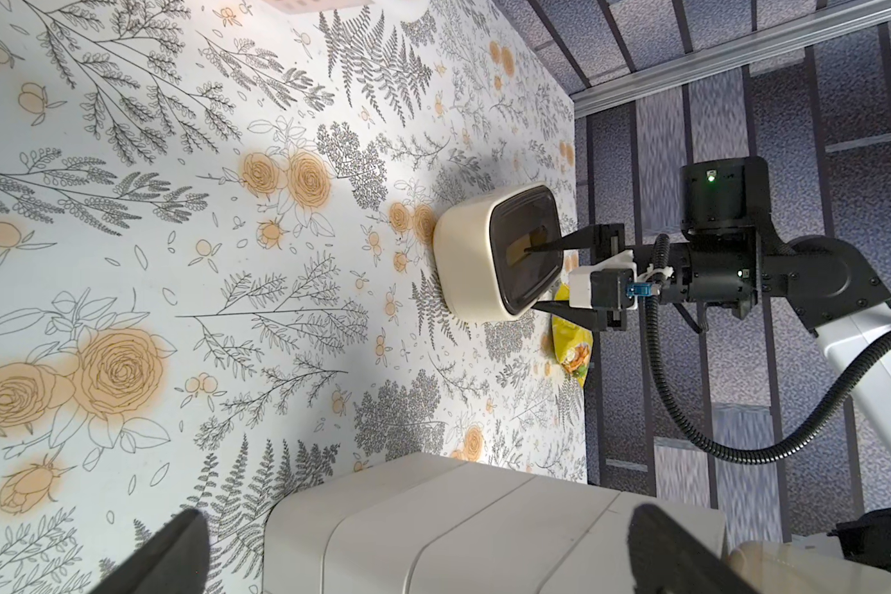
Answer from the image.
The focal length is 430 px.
- Would the floral table cover near (126, 184) remain out ahead of the end effector after it moves 8.3 cm forward?
- yes
- Should the end effector go left or right so it's aligned with the floral table cover near (126, 184)?
- left
